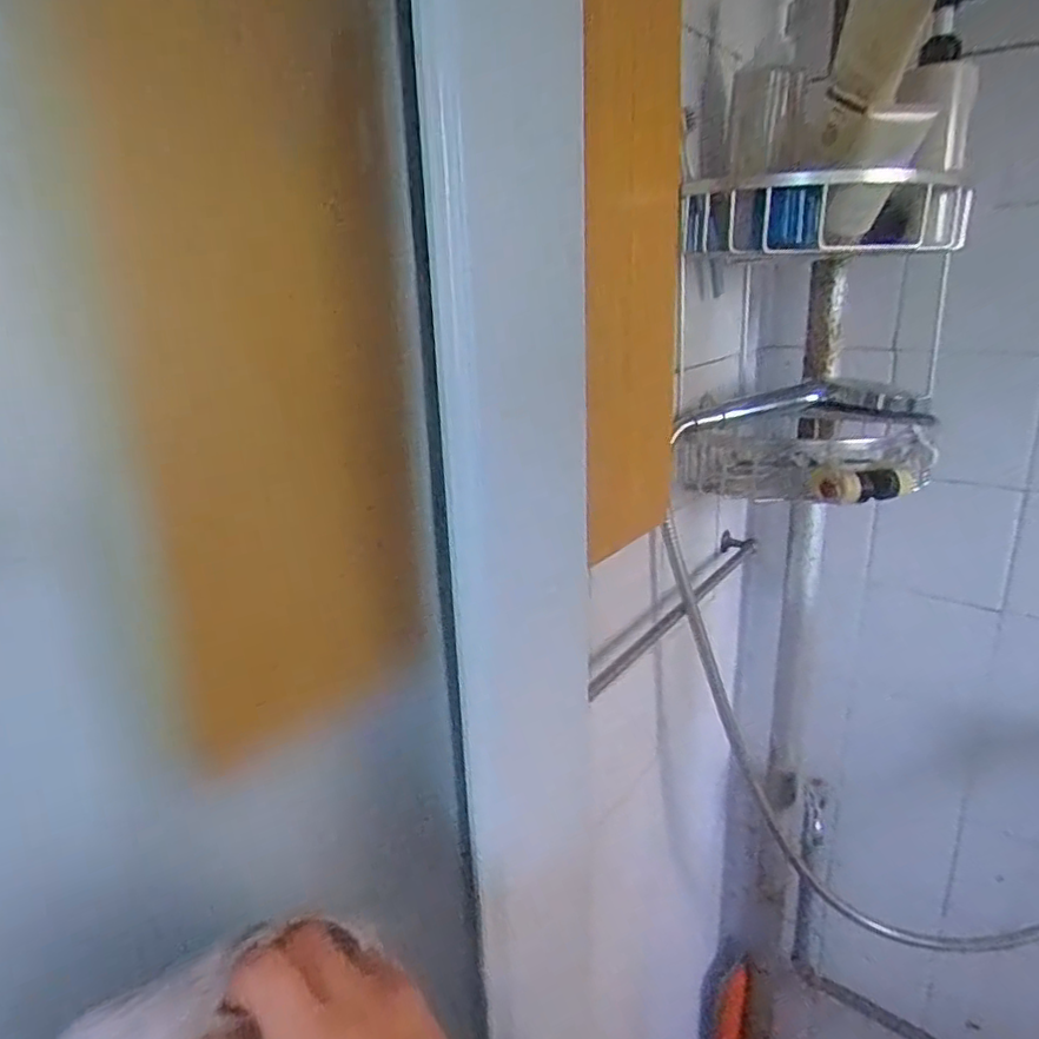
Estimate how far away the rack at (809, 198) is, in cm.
67.7
